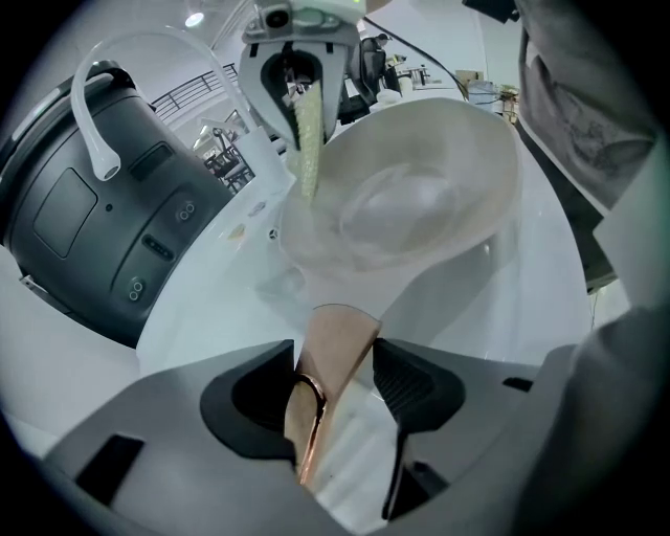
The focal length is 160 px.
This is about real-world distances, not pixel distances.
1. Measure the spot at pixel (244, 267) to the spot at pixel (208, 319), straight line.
98 mm
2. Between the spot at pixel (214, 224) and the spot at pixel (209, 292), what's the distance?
134 mm
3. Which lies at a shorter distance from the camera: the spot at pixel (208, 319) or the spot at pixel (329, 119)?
the spot at pixel (329, 119)
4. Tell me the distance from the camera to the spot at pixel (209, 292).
201 mm
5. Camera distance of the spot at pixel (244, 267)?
229 mm
